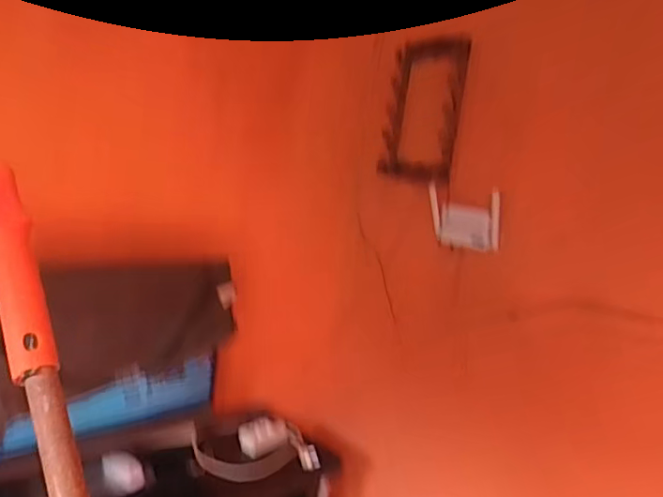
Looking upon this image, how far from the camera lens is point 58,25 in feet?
4.467

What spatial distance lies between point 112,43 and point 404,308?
117.5 cm

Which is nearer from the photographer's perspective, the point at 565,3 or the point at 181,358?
the point at 565,3

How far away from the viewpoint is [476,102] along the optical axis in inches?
61.45

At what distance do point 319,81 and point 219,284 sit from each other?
81.6 centimetres

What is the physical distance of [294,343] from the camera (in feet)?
6.920

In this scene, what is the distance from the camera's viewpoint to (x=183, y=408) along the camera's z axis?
1483 mm

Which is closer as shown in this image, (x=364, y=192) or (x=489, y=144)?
(x=489, y=144)

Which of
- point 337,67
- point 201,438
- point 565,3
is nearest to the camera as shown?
point 565,3

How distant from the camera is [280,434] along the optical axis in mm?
1609

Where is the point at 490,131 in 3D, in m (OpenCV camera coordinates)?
(0.437, -0.320, 1.516)

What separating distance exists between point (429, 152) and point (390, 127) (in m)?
0.175

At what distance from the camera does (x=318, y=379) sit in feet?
6.780

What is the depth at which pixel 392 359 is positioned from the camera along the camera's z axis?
1888mm

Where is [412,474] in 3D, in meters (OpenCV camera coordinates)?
(0.273, 0.765, 1.866)

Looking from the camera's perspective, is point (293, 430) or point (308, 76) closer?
point (293, 430)

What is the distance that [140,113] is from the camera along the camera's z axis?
59.38 inches

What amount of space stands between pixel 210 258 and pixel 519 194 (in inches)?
32.16

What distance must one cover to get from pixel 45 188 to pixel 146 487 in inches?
31.81

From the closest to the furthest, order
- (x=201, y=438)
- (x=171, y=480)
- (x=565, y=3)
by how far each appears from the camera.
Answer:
(x=565, y=3), (x=171, y=480), (x=201, y=438)

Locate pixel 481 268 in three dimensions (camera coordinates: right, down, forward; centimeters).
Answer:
(42.5, 5.7, 156.5)

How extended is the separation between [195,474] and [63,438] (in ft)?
3.886

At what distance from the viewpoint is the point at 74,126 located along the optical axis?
1.429 m
